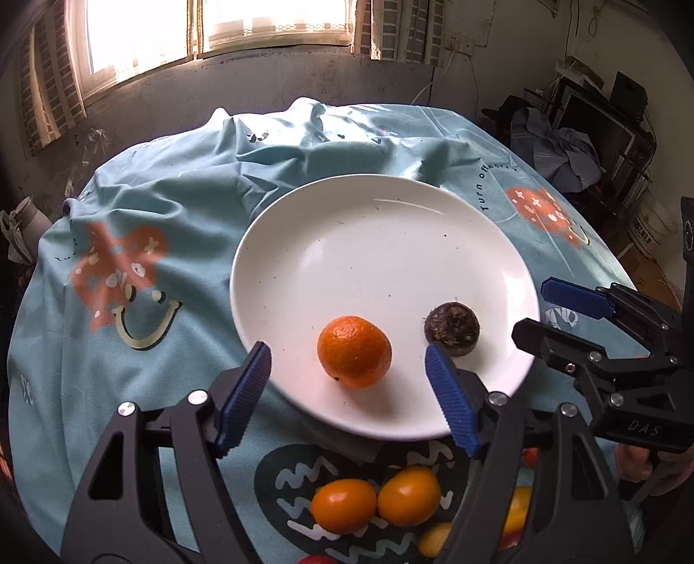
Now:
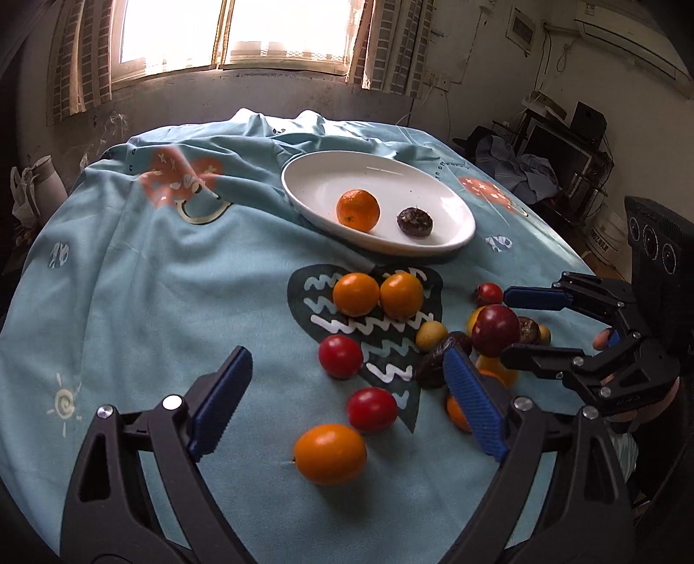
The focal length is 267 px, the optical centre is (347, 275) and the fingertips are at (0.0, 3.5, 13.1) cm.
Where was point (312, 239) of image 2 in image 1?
[277, 410]
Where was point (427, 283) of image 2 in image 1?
[452, 474]
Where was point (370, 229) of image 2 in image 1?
[373, 384]
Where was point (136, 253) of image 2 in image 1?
[85, 405]
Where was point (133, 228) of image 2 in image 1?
[77, 363]
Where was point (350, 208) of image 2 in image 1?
[338, 366]
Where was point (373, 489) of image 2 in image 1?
out of view
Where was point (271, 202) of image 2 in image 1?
[220, 314]
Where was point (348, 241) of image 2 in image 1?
[333, 426]
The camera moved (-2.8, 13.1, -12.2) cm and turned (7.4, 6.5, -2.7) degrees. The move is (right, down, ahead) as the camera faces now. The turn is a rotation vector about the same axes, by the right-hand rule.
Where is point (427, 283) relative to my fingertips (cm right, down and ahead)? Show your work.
Match in image 1: (452, 474)
Lens distortion: too large to triangulate
Depth ≈ 24.4 cm
Right of the camera ≈ 7.6 cm
Down from the camera ≈ 0.8 cm
Offset = (right, down, depth) - fingertips = (7.6, 0.8, 24.4) - (0.0, 3.5, 13.1) = (7.6, -2.7, 11.3) cm
Between the fingers? no
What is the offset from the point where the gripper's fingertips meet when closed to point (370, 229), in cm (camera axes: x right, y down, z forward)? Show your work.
Match in image 1: (373, 384)
Lens distortion: small
With the camera's turn undone = (373, 384) rotated by (-7.4, -6.5, 2.7) degrees = (337, 427)
Shift in y = 427 - 229 = 198 px
Pixels from centre = 427 - 275 = 152 px
Depth = (focal length · move down - pixels from centre · move ahead) / shift = (267 · 13.1 - 152 · (-12.2)) / 198 = (3497.7 - (-1854.4)) / 198 = 5352.1 / 198 = 27.0 cm
Right of the camera = (x - centre x) · depth / focal length = (370 - 347) · 27.0 / 267 = 2.3 cm
Down from the camera = (y - centre y) · depth / focal length = (229 - 275) · 27.0 / 267 = -4.7 cm
Offset = (right, down, depth) - fingertips = (2.3, -4.7, 27.0) - (0.0, 3.5, 13.1) = (2.3, -8.2, 13.9) cm
Between the fingers? no
